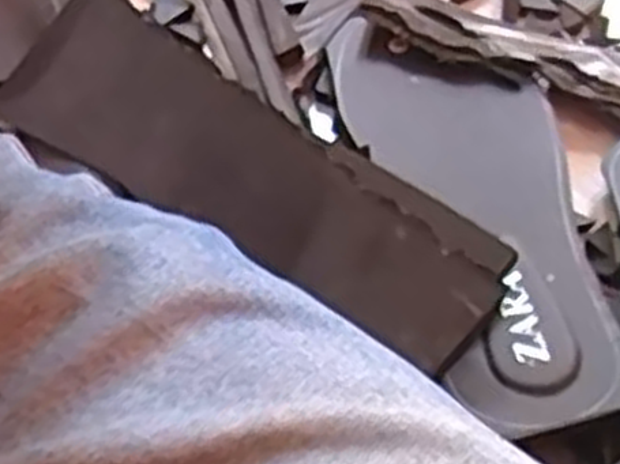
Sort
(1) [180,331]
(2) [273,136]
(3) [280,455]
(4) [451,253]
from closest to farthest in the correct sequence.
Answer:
(3) [280,455], (1) [180,331], (4) [451,253], (2) [273,136]

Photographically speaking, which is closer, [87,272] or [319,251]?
[87,272]

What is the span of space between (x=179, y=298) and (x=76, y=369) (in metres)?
0.037

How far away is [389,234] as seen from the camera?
446 mm

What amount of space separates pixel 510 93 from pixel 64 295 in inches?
10.91

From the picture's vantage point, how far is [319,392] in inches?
12.71

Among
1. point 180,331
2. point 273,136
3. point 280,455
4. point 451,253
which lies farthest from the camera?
point 273,136

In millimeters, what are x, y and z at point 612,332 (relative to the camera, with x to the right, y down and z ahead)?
(128, 43, 442)

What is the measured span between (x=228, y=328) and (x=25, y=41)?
29.1 cm

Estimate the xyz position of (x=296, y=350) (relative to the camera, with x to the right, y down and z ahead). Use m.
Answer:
(-0.004, 0.037, 0.339)

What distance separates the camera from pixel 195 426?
308 mm

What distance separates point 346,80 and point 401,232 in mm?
133

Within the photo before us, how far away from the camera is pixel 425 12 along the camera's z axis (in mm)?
541

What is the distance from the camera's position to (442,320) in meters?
0.430

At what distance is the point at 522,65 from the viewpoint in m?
0.533

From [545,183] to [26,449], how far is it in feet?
0.920

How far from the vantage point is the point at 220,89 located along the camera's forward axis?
0.493 m

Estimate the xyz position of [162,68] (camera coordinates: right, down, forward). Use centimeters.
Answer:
(-7.0, -7.9, 50.9)

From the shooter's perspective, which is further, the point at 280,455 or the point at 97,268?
the point at 97,268

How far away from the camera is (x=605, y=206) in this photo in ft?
1.656

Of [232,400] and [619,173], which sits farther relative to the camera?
[619,173]

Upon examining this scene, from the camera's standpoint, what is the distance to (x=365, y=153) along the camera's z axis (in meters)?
0.495
